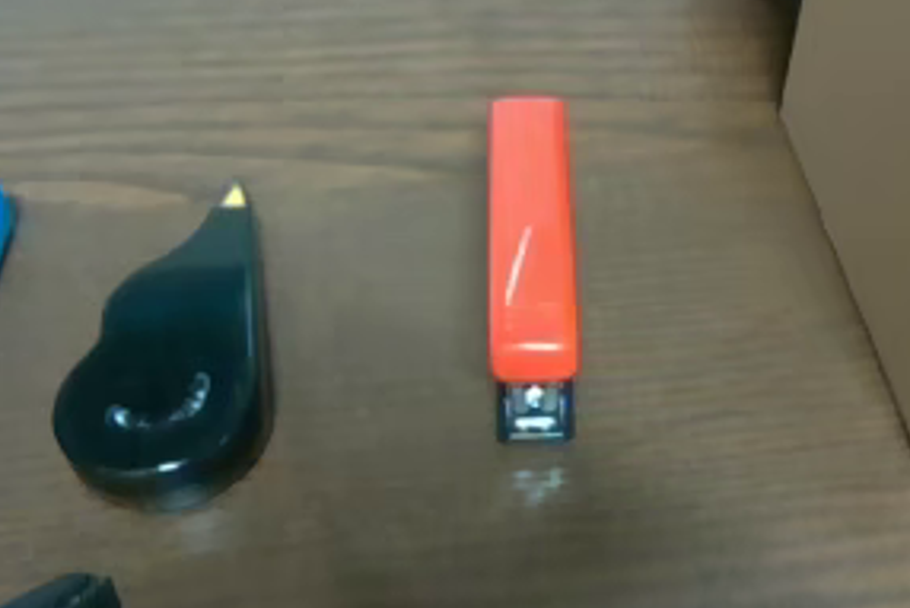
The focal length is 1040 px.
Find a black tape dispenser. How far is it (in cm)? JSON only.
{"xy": [160, 412], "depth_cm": 23.1}
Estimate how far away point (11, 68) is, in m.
0.338
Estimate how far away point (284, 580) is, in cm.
22.7
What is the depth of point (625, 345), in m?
0.274
